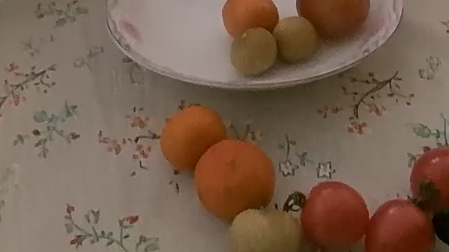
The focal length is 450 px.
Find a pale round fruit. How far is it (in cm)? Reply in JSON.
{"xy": [294, 34], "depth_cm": 24.2}
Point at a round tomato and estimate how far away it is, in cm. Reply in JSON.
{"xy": [399, 239], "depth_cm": 18.1}
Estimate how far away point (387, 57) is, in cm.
26.8
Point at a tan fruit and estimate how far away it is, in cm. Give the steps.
Location: (254, 50)
Endpoints: (232, 65), (275, 39)
Size in the image = sqrt((275 - 232)^2 + (65 - 39)^2) = 50 px
Real size: about 2.7 cm
Distance = focal length * real size / size in the image = 450 * 2.7 / 50 = 24.3 cm
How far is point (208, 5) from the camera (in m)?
0.292
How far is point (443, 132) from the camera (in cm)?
23.2
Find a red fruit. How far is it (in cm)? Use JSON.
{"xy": [439, 173], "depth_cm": 18.9}
